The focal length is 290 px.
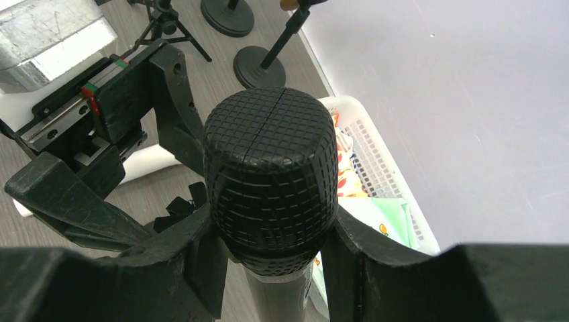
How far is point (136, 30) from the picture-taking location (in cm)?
48.0

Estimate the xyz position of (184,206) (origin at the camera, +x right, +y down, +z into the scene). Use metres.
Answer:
(-0.074, 0.032, 0.223)

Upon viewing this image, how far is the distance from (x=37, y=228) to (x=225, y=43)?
427 mm

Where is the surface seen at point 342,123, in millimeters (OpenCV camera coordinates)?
(119, -80, 561)

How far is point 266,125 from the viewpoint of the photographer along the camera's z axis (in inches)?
3.19

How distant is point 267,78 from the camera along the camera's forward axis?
57.0cm

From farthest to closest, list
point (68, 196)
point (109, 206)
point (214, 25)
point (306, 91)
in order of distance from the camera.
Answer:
point (306, 91) > point (214, 25) > point (109, 206) > point (68, 196)

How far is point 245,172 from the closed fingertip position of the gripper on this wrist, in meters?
0.076

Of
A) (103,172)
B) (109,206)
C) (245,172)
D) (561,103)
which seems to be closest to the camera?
(245,172)

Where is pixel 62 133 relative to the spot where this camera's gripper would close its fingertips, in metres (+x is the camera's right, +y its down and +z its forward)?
(-0.118, -0.035, 0.010)

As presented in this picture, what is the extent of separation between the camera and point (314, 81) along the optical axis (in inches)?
26.03

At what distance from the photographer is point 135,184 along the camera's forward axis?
399 mm

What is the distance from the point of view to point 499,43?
43.9 centimetres

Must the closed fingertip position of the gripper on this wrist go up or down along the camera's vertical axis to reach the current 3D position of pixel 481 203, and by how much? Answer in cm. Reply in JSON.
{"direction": "down", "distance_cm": 5.2}

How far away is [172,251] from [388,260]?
0.173 feet

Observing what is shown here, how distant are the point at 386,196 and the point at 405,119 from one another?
6.46 inches

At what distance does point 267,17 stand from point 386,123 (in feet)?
1.173

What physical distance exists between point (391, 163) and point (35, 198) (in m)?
0.507

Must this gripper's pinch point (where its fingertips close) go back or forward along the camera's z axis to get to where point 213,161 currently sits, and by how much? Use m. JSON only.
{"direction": "back", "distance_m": 0.068}

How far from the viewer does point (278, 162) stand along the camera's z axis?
0.244ft

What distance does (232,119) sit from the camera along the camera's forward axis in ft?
0.272

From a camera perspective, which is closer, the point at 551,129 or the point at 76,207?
the point at 76,207

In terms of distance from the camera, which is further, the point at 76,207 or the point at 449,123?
the point at 449,123

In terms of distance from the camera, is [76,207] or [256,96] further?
[76,207]

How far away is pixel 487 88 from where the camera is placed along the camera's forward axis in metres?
0.466

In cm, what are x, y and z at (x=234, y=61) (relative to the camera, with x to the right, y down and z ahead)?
(-8.9, -19.8, 55.6)

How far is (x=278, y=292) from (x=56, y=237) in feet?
1.108
